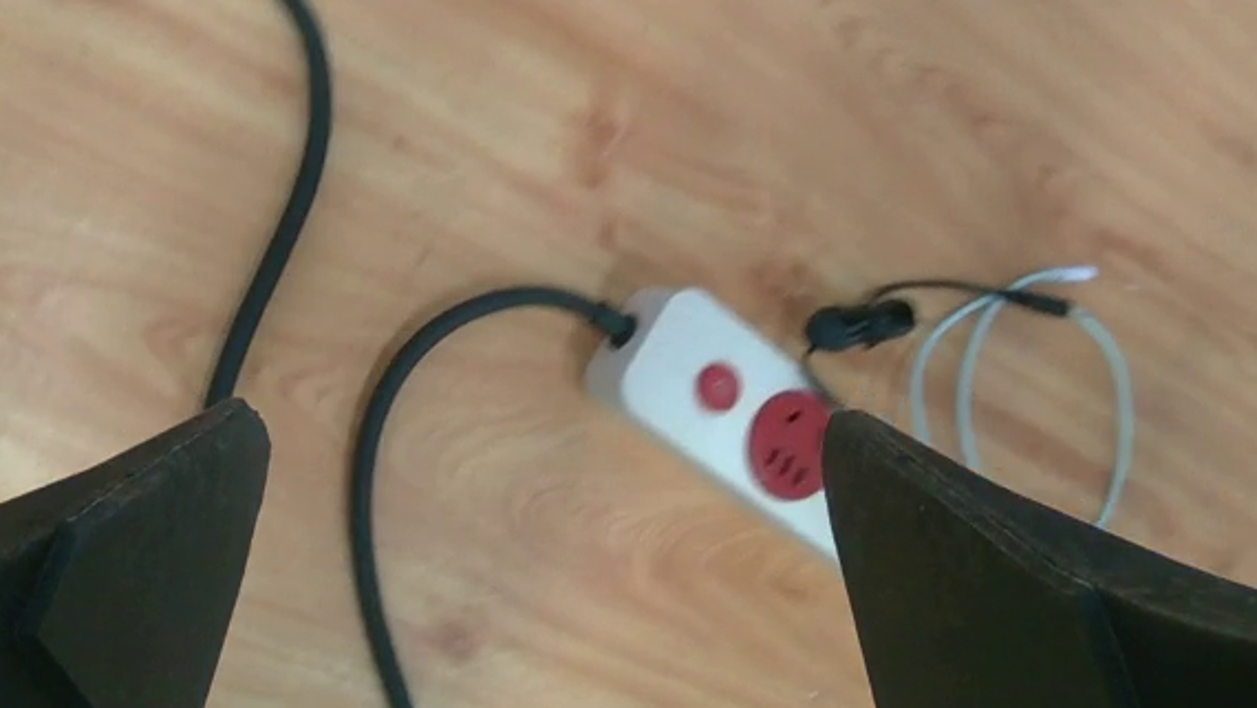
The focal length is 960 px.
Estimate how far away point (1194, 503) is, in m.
0.431
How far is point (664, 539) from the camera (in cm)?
33.2
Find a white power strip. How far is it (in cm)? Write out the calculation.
Pixel: (700, 378)
Edges: (702, 471), (784, 353)
Span in pixels = sqrt((784 - 702)**2 + (471 - 353)**2) = 144 px
Physical span ~ 4.8 cm
Distance from the camera = focal length * physical span / span in pixels = 960 * 4.8 / 144 = 32.0 cm
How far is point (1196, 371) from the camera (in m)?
0.433
